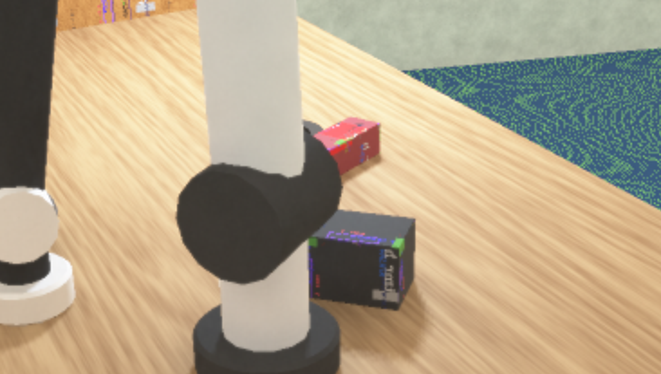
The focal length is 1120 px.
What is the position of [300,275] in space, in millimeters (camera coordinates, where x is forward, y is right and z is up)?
(905, -24, -72)

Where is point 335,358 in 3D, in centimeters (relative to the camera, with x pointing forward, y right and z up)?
(93.2, 0.4, -14.3)

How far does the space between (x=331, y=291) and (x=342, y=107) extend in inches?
20.62

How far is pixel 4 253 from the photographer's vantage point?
986 millimetres

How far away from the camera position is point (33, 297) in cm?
100.5

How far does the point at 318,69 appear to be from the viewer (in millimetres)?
1685

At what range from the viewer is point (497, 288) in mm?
1080

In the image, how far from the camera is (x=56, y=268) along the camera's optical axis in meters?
1.048

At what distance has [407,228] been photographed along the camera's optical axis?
1.048 metres

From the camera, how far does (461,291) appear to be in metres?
1.074

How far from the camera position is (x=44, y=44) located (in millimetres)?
946

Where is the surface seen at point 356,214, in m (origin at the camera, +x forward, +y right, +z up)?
(1.078, 0.024, -0.026)

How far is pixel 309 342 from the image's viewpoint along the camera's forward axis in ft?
3.041

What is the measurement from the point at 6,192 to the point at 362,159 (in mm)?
505
